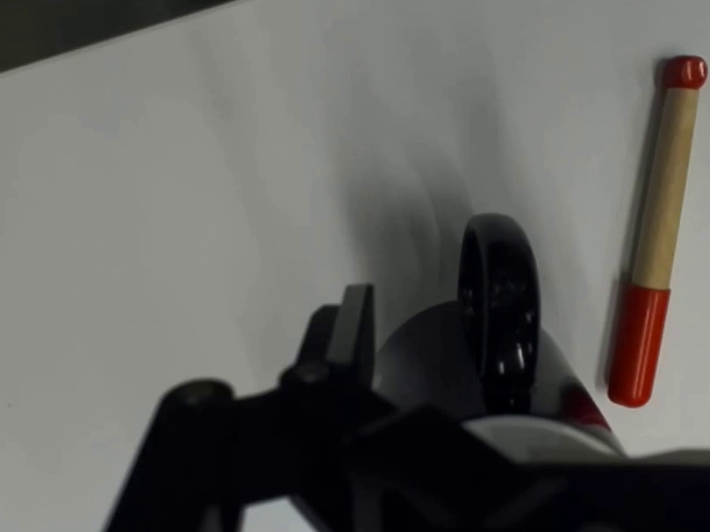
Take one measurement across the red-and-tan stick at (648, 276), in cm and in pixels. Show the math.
Real size ≈ 14.0 cm
Edge pixels: (625, 404), (688, 56)
Size in the image = sqrt((688 - 625)^2 + (404 - 56)^2) = 354 px
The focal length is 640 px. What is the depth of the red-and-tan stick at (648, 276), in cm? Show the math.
Depth = focal length * real size / size in the image = 640 * 14.0 / 354 = 25.3 cm
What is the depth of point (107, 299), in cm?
27.4
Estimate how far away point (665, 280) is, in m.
0.257
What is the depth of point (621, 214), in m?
0.268
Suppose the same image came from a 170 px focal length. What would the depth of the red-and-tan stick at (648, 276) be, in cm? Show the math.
Depth = focal length * real size / size in the image = 170 * 14.0 / 354 = 6.7 cm
